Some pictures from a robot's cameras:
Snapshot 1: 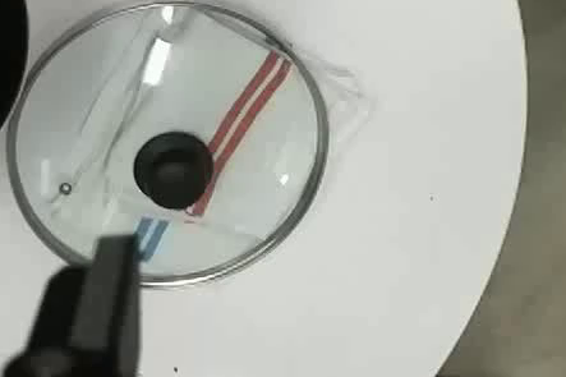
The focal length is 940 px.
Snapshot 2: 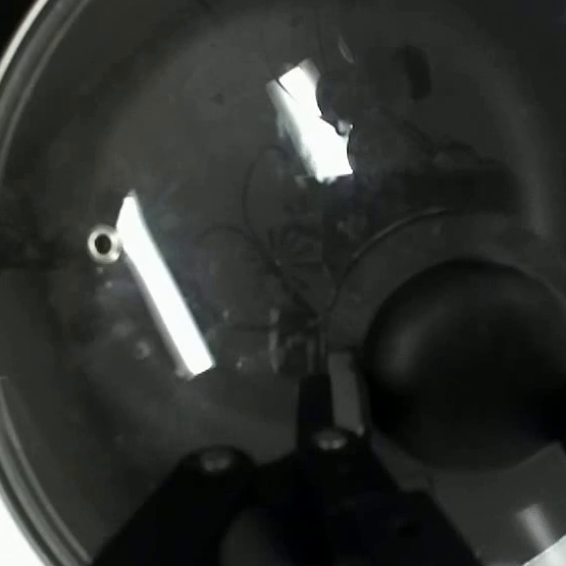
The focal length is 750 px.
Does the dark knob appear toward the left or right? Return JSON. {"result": "right"}
